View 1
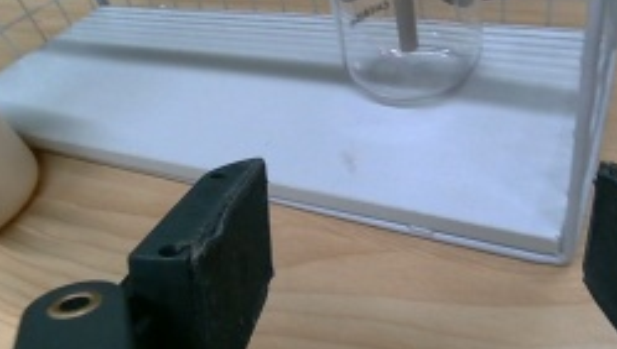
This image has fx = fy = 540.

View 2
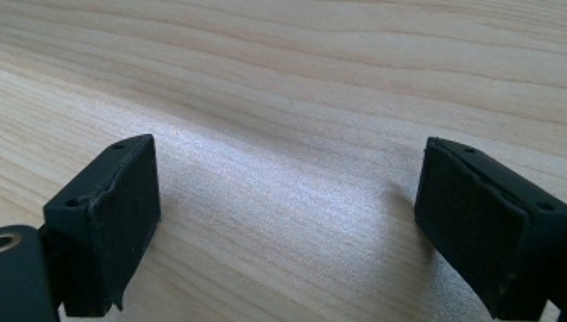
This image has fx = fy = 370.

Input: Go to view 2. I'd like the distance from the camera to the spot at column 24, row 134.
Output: Roughly 11.0 cm.
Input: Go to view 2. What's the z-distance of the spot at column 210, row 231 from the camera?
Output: Roughly 10.1 cm.
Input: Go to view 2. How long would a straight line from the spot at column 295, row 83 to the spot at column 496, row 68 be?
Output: Roughly 7.2 cm.
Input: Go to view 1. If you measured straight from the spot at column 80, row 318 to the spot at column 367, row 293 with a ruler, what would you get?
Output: Roughly 15.3 cm.
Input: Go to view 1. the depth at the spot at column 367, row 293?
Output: Roughly 20.9 cm.
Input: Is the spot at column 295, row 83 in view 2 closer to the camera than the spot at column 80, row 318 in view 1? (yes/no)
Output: No.
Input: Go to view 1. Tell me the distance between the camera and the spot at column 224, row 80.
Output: Roughly 32.6 cm.
